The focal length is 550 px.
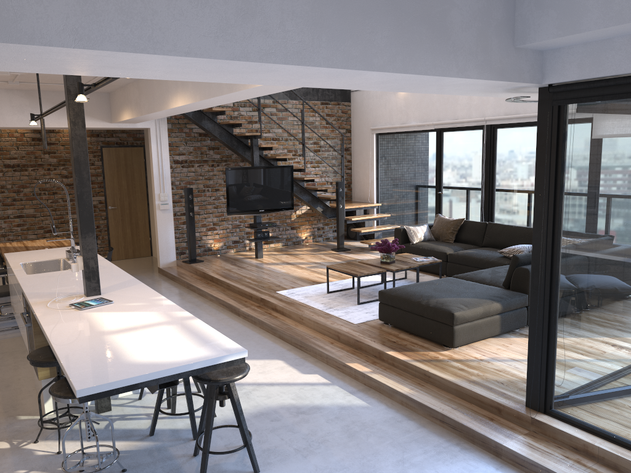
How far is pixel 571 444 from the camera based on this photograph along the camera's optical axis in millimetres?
3266

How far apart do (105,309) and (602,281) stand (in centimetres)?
308

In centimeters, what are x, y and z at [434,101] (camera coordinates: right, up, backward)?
(191, 231, -882)

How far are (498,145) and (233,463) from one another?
6.24m

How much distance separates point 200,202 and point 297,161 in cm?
203

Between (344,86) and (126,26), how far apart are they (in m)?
1.39

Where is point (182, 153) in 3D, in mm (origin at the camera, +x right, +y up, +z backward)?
(-2174, 1505, -8945)

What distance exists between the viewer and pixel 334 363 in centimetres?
486

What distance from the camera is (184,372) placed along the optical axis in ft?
8.65

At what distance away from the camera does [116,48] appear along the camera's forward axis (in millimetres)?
1868

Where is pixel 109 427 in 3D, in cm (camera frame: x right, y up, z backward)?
(-147, -130, -391)

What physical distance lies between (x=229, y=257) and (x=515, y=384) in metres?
6.03

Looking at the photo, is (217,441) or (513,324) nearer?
(217,441)

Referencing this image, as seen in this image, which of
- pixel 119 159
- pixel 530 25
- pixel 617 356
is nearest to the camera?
pixel 530 25

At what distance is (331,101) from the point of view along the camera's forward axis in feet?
34.1

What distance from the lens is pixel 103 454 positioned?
3.27m

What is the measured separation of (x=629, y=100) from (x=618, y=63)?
9.6 inches

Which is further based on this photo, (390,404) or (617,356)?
(390,404)

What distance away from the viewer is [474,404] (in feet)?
12.7

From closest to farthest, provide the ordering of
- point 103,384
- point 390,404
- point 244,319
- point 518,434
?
1. point 103,384
2. point 518,434
3. point 390,404
4. point 244,319

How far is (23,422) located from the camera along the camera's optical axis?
4.01m

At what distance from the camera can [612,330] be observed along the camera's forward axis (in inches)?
123

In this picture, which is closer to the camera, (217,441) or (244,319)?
(217,441)
